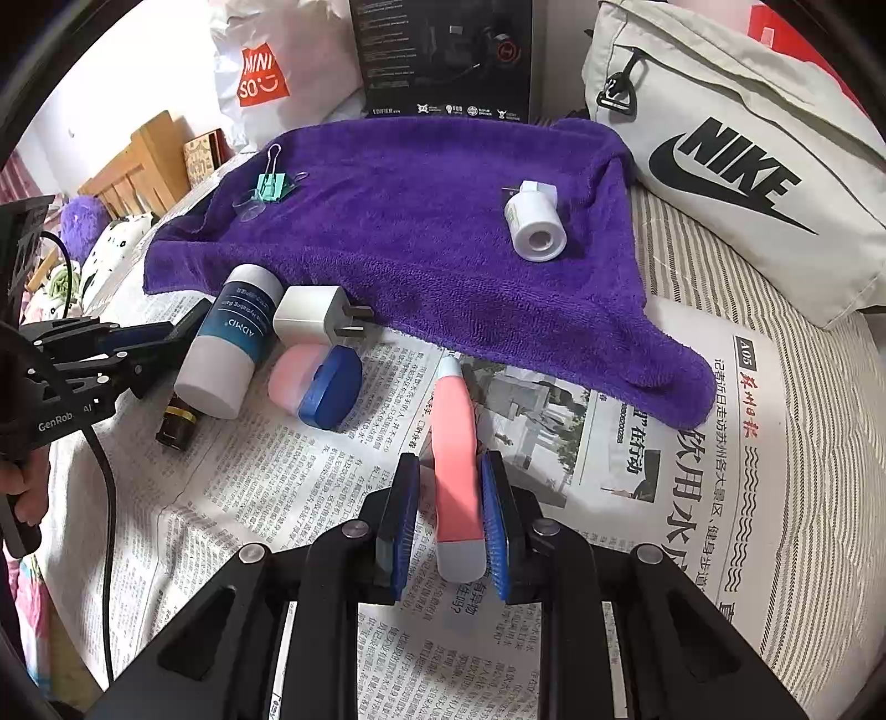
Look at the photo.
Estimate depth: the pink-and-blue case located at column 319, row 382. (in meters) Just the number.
0.128
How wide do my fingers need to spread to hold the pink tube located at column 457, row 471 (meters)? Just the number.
0.014
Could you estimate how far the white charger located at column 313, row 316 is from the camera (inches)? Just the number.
5.5
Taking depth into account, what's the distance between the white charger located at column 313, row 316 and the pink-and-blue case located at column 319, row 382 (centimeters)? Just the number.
3.2
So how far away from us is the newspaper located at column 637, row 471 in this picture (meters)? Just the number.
0.119
